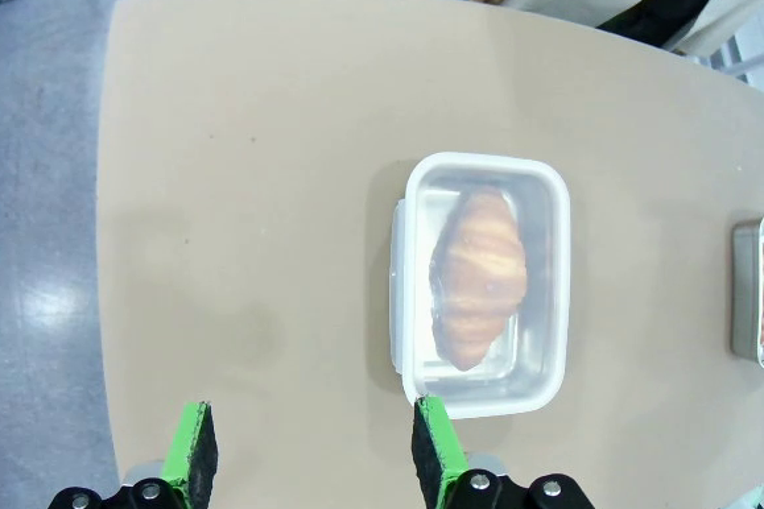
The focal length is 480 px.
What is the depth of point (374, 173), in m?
0.374
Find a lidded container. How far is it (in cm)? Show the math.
Pixel: (484, 284)
Edges: (479, 154), (479, 416)
Size in pixels = 416 - 154 = 262 px
True size: about 20.8 cm
Depth = focal length * true size / size in pixels = 480 * 20.8 / 262 = 38.1 cm
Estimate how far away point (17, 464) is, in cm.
116.3
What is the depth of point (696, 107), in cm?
41.5
